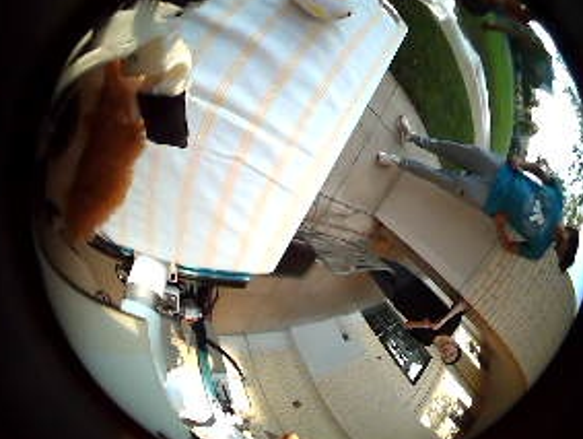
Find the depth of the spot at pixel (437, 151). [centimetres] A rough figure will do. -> Approx. 79 centimetres.
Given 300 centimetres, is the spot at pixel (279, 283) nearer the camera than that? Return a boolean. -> True
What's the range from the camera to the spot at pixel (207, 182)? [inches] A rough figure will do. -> Approx. 9 inches.
